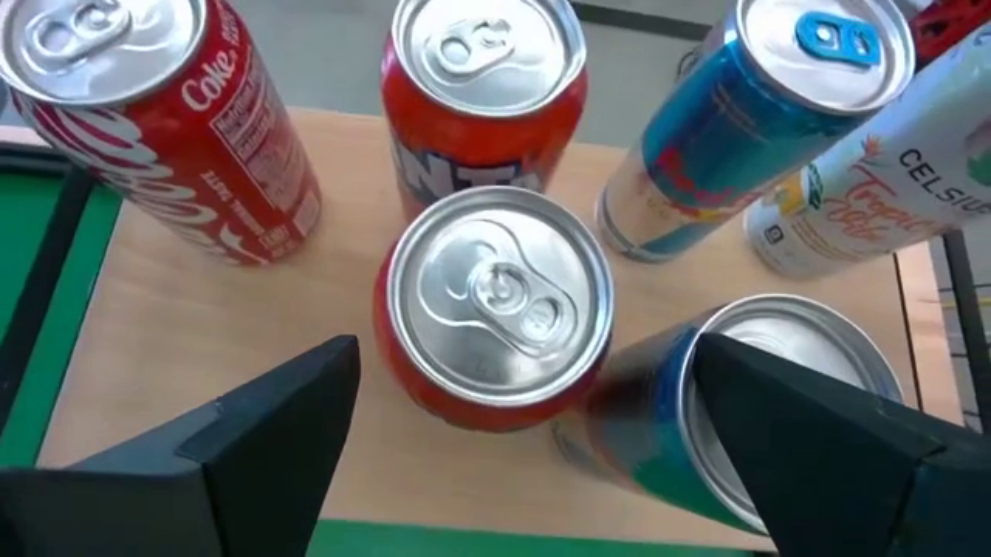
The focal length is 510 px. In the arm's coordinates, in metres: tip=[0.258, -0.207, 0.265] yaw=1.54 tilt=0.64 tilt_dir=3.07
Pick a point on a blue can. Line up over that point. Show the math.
Blue can: at (669, 406)
Going straight down, the gripper lands at: (539, 367)
Gap right in the image ≈ 0.027 m
Gap up in the image ≈ -0.009 m
Image right, in the arm's axes = (cos(yaw), sin(yaw)) = (cos(1.54), sin(1.54)) = (0.031, 1.000)
Image up, in the arm's axes = (-sin(yaw), cos(yaw)) = (-1.000, 0.031)
Move = gap right × image right + gap up × image up = 0.027 × (0.031, 1.000) + (-0.009) × (-1.000, 0.031) = (0.010, 0.027) m
New position = tip + move = (0.258, -0.207) + (0.010, 0.027) = (0.268, -0.180) m
Distance to move = √(0.010² + 0.027²) = 0.029 m
Lined up before moving (within 0.02 m)? 0.029 ≥ 0.02, so no
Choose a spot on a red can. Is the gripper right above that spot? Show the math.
Red can: at (496, 302)
Going straight down, the gripper lands at: (539, 367)
Gap right in the image ≈ -0.010 m
Gap up in the image ≈ 0.015 m
Image right, in the arm's axes = (cos(yaw), sin(yaw)) = (cos(1.54), sin(1.54)) = (0.031, 1.000)
Image up, in the arm's axes = (-sin(yaw), cos(yaw)) = (-1.000, 0.031)
Move = gap right × image right + gap up × image up = -0.010 × (0.031, 1.000) + 0.015 × (-1.000, 0.031) = (-0.015, -0.010) m
New position = tip + move = (0.258, -0.207) + (-0.015, -0.010) = (0.243, -0.217) m
Distance to move = √((-0.015)² + (-0.010)²) = 0.018 m
Lined up (within 0.02 m)? 0.018 < 0.02, so yes
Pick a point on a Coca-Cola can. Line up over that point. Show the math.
Coca-Cola can: at (172, 124)
Going straight down, the gripper lands at: (539, 367)
Gap right in the image ≈ -0.097 m
Gap up in the image ≈ 0.063 m
Image right, in the arm's axes = (cos(yaw), sin(yaw)) = (cos(1.54), sin(1.54)) = (0.031, 1.000)
Image up, in the arm's axes = (-sin(yaw), cos(yaw)) = (-1.000, 0.031)
Move = gap right × image right + gap up × image up = -0.097 × (0.031, 1.000) + 0.063 × (-1.000, 0.031) = (-0.066, -0.095) m
New position = tip + move = (0.258, -0.207) + (-0.066, -0.095) = (0.192, -0.302) m
Distance to move = √((-0.066)² + (-0.095)²) = 0.116 m
Lined up before moving (within 0.02 m)? 0.116 ≥ 0.02, so no
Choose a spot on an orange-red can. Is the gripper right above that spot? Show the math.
Orange-red can: at (483, 78)
Going straight down, the gripper lands at: (539, 367)
Gap right in the image ≈ -0.013 m
Gap up in the image ≈ 0.079 m
Image right, in the arm's axes = (cos(yaw), sin(yaw)) = (cos(1.54), sin(1.54)) = (0.031, 1.000)
Image up, in the arm's axes = (-sin(yaw), cos(yaw)) = (-1.000, 0.031)
Move = gap right × image right + gap up × image up = -0.013 × (0.031, 1.000) + 0.079 × (-1.000, 0.031) = (-0.079, -0.011) m
New position = tip + move = (0.258, -0.207) + (-0.079, -0.011) = (0.179, -0.218) m
Distance to move = √((-0.079)² + (-0.011)²) = 0.080 m
Lined up (within 0.02 m)? 0.080 ≥ 0.02, so no
